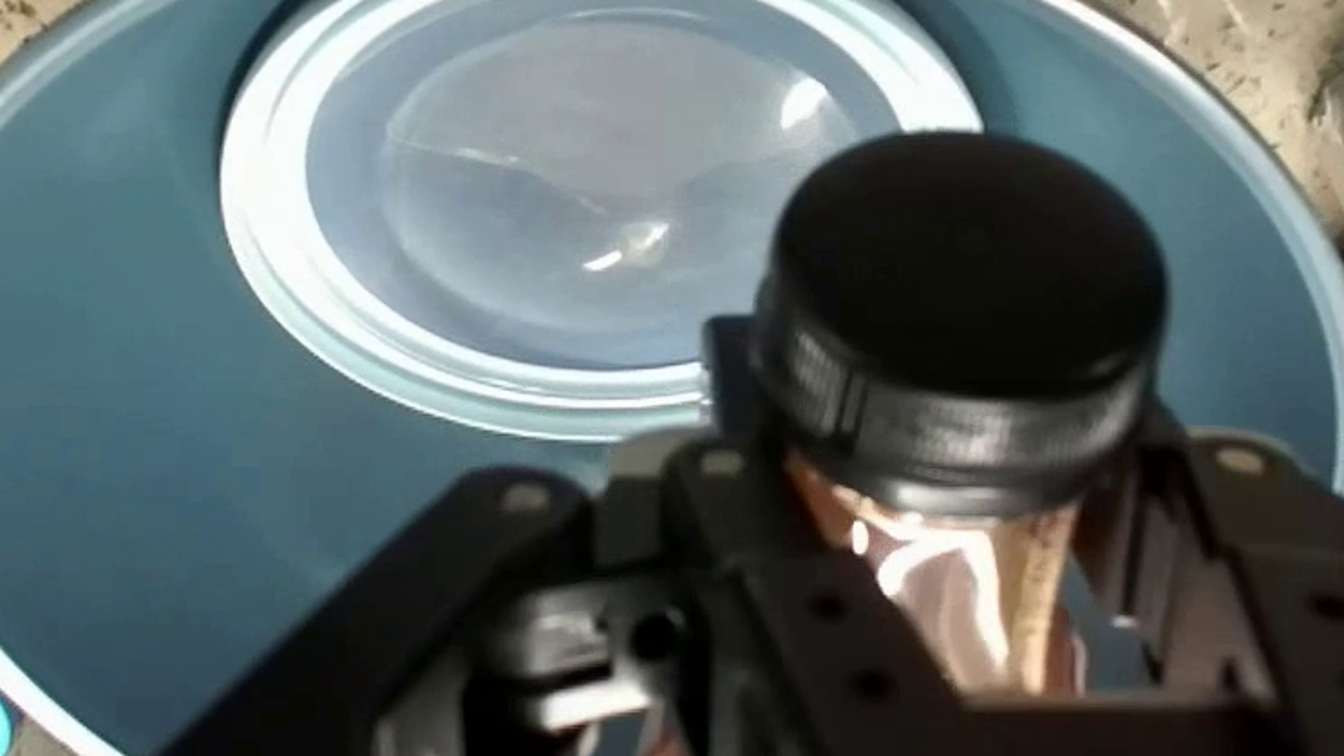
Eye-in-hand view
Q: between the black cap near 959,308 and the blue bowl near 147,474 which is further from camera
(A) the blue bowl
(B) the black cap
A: (A) the blue bowl
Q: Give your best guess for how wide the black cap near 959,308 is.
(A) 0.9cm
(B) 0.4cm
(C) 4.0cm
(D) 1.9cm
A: (C) 4.0cm
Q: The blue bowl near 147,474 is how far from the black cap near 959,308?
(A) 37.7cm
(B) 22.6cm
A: (B) 22.6cm
